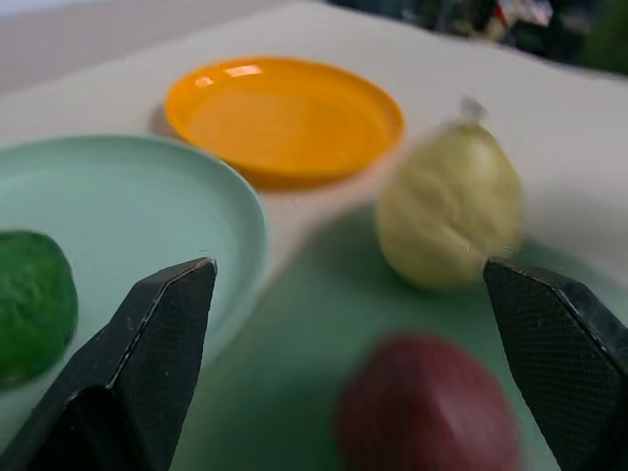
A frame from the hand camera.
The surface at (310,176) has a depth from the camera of 265 millimeters.
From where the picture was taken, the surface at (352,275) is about 215 millimeters away.
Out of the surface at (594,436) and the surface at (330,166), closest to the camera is the surface at (594,436).
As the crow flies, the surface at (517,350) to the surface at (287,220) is 176 millimeters.
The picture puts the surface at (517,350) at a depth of 87 millimeters.
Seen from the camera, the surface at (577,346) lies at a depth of 67 millimeters.
